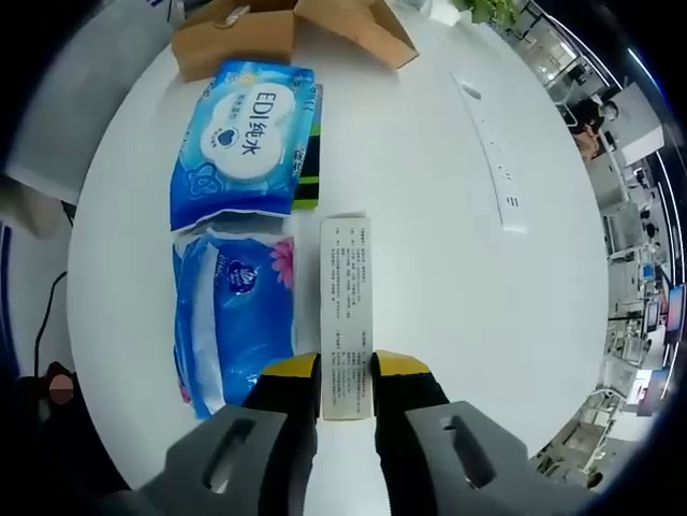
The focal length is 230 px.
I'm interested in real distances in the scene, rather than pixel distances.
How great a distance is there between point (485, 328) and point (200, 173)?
30.0 centimetres

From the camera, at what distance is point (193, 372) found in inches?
3.67

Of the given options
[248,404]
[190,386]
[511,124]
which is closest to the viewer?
[248,404]

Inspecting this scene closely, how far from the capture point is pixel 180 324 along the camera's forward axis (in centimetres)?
9.8

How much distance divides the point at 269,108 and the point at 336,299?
0.555ft

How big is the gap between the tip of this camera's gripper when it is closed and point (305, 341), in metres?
0.06

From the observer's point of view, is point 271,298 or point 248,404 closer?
point 248,404

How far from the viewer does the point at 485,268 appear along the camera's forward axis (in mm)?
207

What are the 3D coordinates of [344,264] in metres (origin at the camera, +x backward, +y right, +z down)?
(-0.118, 0.000, 0.006)

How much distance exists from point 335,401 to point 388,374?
3.4 centimetres

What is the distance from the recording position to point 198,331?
100mm

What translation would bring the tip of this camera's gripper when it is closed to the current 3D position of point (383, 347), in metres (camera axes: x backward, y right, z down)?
(-0.048, 0.022, 0.023)

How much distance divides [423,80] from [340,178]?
0.23 metres

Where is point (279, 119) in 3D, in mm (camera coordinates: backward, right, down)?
(-161, -54, -113)

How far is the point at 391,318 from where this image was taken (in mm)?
181

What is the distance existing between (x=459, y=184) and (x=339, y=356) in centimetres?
21.6

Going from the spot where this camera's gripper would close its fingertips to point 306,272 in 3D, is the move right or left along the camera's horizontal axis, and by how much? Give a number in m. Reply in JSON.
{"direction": "left", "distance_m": 0.041}

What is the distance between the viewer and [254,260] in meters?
0.12

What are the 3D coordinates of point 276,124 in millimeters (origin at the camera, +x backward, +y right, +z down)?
(-159, -56, -108)

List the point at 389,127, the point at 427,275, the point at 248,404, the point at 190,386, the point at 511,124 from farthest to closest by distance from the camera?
the point at 511,124
the point at 389,127
the point at 427,275
the point at 190,386
the point at 248,404

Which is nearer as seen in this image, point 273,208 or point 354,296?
point 354,296

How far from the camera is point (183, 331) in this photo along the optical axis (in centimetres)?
9.7

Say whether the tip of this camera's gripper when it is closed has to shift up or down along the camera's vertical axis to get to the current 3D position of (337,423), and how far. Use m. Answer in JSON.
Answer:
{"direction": "down", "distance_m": 0.092}

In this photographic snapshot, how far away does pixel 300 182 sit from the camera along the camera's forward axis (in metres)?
0.18

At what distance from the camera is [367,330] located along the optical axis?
11.2 cm

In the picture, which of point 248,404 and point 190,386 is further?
point 190,386

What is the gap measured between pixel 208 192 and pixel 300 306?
111mm
